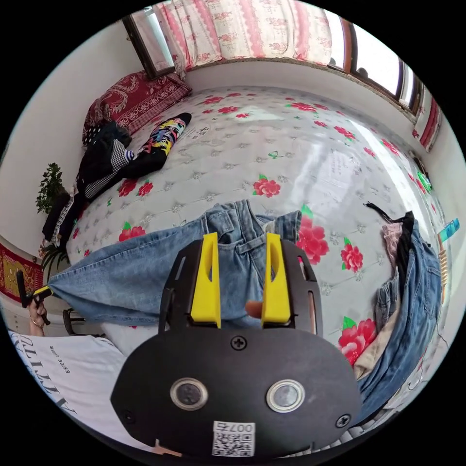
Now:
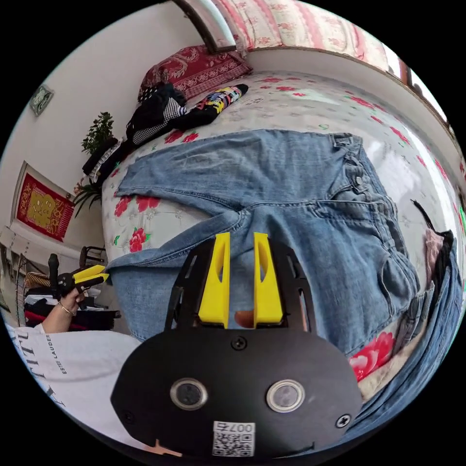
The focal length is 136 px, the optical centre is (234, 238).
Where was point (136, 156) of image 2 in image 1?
[93, 212]
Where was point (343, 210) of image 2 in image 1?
moved
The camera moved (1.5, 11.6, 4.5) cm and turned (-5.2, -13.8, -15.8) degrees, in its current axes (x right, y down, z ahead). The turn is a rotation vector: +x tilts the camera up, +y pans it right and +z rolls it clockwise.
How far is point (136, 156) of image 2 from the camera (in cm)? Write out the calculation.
Same point in image 1: (93, 212)
Lens distortion: too large to triangulate
Depth by eye: about 66.5 cm
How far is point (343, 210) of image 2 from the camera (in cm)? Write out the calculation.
Same point in image 1: it moved, so can't triangulate
Depth by eye: about 21.8 cm
